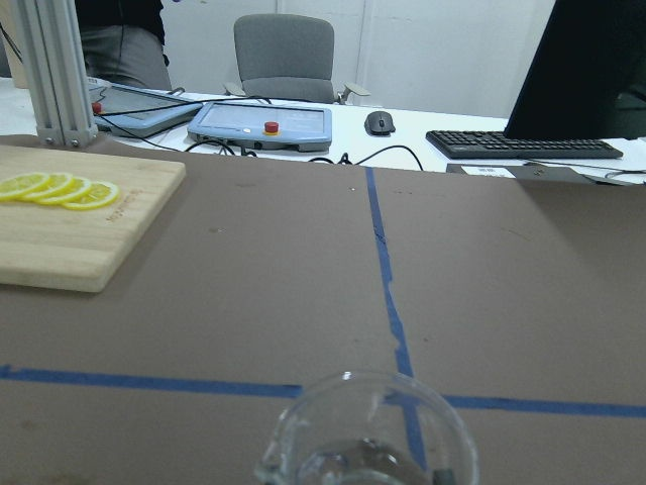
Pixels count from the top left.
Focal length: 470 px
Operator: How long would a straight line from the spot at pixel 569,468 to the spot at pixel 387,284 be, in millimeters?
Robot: 194 millimeters.
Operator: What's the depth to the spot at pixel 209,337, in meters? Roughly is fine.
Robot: 0.34 meters.
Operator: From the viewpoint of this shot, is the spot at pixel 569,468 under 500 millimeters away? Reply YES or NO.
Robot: YES.
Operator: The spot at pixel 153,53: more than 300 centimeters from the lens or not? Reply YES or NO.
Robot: NO.
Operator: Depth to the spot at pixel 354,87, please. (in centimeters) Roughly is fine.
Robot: 202 centimeters.
